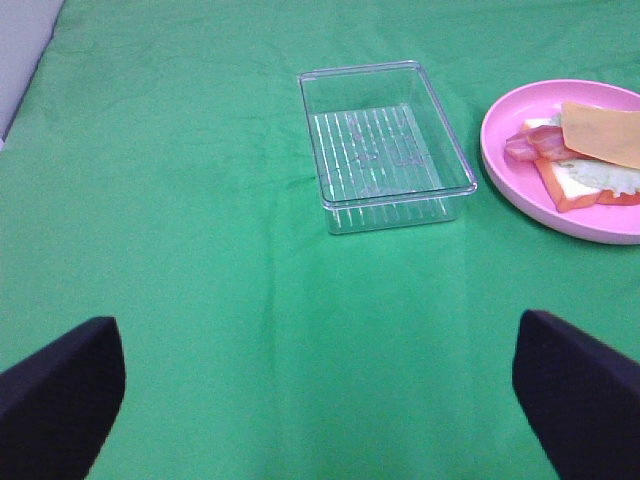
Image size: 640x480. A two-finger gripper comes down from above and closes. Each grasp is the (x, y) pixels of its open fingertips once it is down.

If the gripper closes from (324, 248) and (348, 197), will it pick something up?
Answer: Yes

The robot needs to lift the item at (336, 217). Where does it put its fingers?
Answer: [[412, 142], [463, 138]]

